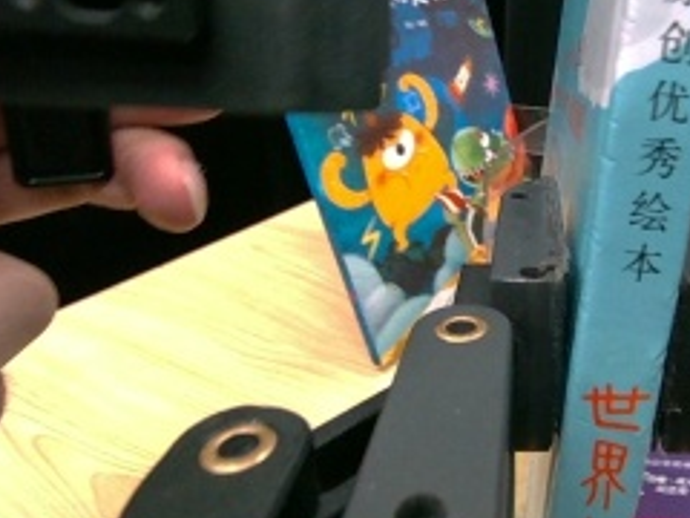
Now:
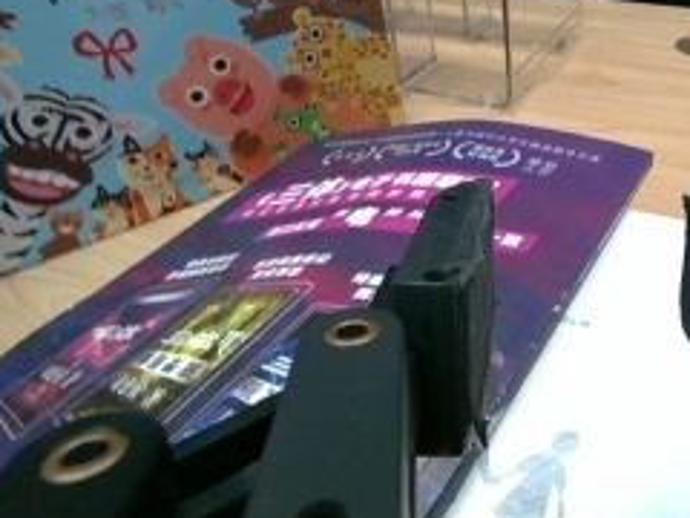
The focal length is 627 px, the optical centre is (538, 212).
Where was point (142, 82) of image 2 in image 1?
hidden
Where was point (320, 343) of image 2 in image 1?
on the gripper
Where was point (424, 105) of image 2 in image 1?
hidden
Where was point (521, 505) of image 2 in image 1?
out of view
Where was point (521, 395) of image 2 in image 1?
out of view
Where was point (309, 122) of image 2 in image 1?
hidden
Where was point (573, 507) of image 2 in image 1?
out of view
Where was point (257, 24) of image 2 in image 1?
hidden
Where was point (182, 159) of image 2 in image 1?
hidden
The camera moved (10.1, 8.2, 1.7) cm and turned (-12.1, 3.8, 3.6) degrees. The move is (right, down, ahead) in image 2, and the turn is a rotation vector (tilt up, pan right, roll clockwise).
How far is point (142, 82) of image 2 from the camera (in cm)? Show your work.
Match in image 1: hidden, so can't triangulate
Depth by eye ≈ 28.0 cm
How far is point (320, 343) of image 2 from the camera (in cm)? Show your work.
Match in image 1: it moves with the camera, so can't triangulate
Depth by eye ≈ 6.8 cm
